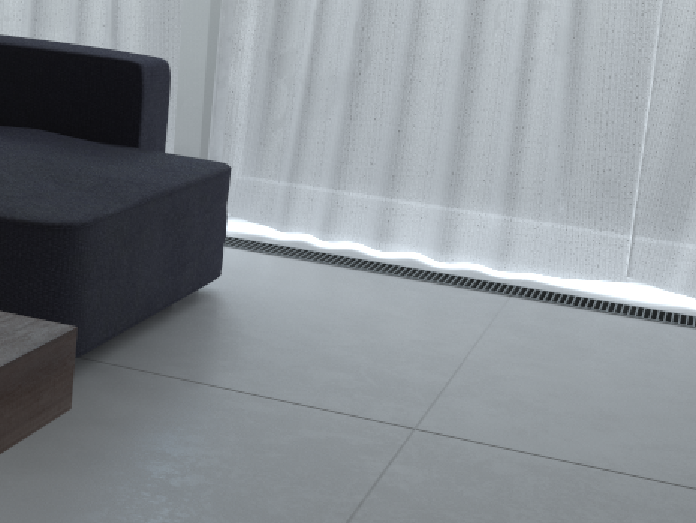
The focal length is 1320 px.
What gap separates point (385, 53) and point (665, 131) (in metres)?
0.74

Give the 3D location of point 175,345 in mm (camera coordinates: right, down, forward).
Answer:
(-341, 165, 2619)

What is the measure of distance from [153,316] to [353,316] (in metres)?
0.46

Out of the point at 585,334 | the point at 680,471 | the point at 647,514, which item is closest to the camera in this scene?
the point at 647,514

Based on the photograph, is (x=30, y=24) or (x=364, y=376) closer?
(x=364, y=376)

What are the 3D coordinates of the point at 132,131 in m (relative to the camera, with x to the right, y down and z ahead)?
(-0.51, -0.31, 3.08)

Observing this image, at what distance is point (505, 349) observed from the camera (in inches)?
112

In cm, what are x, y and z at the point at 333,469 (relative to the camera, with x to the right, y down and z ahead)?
(-3, 32, 210)

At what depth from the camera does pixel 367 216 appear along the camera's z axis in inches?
142

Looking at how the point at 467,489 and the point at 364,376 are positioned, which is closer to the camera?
the point at 467,489

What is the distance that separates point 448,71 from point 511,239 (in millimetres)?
467

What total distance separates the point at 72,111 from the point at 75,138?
18cm

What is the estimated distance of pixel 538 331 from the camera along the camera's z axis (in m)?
3.02

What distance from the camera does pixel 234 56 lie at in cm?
361

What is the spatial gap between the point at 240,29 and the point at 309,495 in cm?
189

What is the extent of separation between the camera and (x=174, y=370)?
2469mm

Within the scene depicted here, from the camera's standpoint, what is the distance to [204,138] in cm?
385

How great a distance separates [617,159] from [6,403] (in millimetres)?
2298

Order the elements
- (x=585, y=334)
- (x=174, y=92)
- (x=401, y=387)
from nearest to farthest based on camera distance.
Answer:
(x=401, y=387), (x=585, y=334), (x=174, y=92)

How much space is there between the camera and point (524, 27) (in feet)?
11.1

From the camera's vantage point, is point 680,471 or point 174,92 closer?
point 680,471

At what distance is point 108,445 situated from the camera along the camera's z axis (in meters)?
2.08

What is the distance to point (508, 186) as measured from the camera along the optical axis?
3.46 meters
